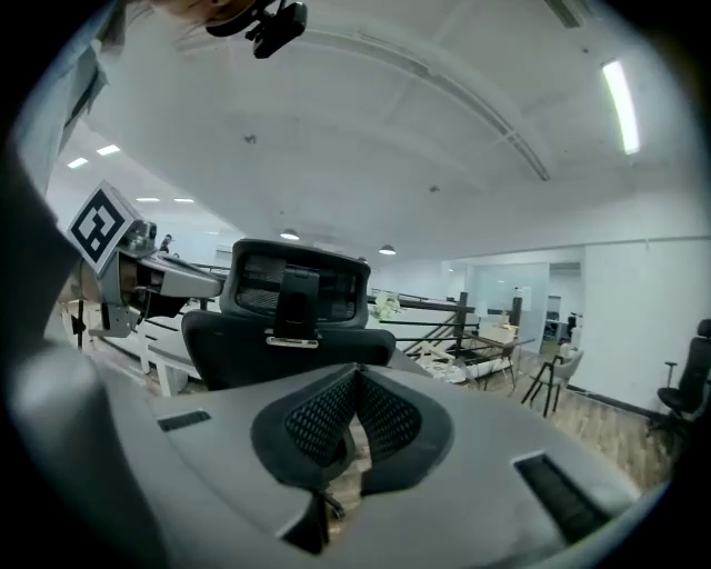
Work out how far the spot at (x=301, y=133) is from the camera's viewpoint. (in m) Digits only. 2.24
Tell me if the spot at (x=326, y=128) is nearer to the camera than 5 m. yes
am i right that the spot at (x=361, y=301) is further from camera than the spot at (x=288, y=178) no
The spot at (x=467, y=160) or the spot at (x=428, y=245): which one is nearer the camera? spot at (x=467, y=160)
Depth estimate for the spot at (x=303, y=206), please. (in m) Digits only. 4.75
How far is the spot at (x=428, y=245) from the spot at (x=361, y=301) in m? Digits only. 4.66
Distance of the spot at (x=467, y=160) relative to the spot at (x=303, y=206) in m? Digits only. 4.36
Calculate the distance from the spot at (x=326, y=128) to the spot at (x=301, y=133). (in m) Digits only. 0.46
